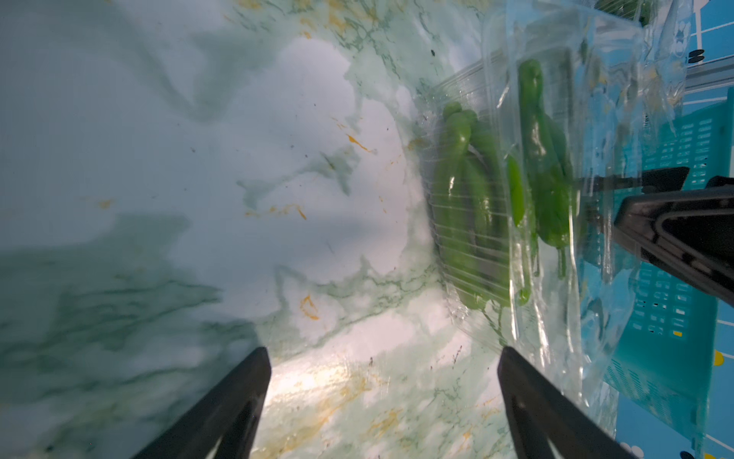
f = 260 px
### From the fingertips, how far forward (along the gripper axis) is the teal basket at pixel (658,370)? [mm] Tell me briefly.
Something like 76mm.

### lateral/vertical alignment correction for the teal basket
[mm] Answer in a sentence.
The move is 237mm to the right and 121mm down.

